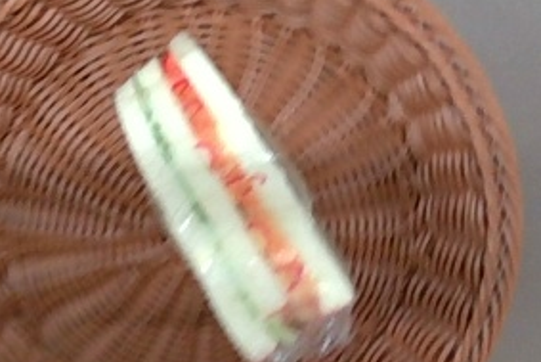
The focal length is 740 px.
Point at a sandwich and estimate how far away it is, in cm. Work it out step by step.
Position in the image: (232, 202)
Endpoints: (174, 238), (291, 173)
Span in the image = sqrt((291 - 174)**2 + (238 - 173)**2) = 134 px
True span ~ 5.4 cm
Distance from the camera = focal length * true span / span in the image = 740 * 5.4 / 134 = 29.8 cm
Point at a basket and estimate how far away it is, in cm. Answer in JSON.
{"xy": [18, 288], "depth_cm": 39.4}
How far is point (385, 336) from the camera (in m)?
0.393
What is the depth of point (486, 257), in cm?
34.0
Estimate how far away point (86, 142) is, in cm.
37.1
